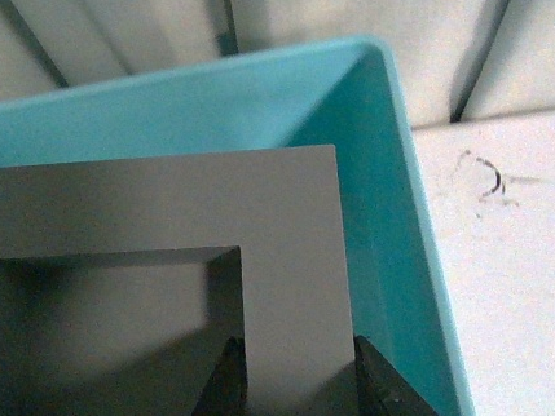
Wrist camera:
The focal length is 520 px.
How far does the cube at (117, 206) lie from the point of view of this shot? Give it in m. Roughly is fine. 0.10 meters
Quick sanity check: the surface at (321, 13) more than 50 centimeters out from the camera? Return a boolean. false
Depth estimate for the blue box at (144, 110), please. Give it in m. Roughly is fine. 0.22 meters
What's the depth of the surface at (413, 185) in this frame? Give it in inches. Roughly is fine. 7 inches
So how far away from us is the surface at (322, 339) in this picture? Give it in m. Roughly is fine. 0.09 meters
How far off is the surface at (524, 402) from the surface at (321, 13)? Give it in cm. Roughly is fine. 19 centimeters
